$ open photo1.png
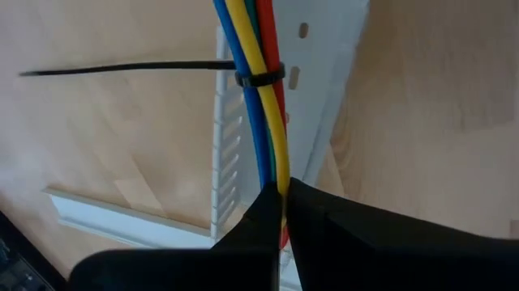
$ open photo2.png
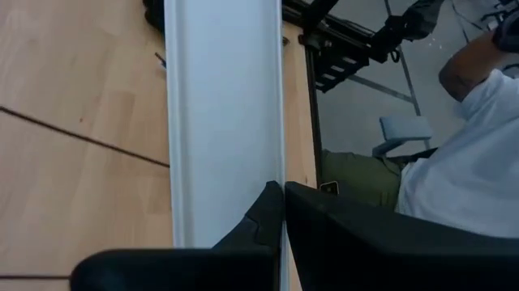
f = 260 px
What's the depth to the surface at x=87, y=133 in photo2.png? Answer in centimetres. 33.8 centimetres.
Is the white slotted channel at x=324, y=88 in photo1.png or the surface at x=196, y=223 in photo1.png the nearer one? The white slotted channel at x=324, y=88 in photo1.png.
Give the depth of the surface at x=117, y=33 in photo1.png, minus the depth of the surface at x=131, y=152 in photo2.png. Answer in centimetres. -19.0 centimetres.
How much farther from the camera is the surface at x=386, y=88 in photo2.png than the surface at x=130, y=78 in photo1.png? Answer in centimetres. 188.8 centimetres.
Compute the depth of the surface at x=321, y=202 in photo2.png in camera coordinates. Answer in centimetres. 6.8 centimetres.
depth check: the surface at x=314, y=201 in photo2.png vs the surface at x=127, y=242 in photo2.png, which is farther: The surface at x=127, y=242 in photo2.png.
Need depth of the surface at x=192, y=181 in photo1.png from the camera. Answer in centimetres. 21.2 centimetres.
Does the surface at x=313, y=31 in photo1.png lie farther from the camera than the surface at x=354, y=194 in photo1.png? Nope.
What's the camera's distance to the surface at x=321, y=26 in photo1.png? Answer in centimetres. 12.3 centimetres.
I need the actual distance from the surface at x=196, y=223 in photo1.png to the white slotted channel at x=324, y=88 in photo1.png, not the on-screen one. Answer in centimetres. 17.2 centimetres.
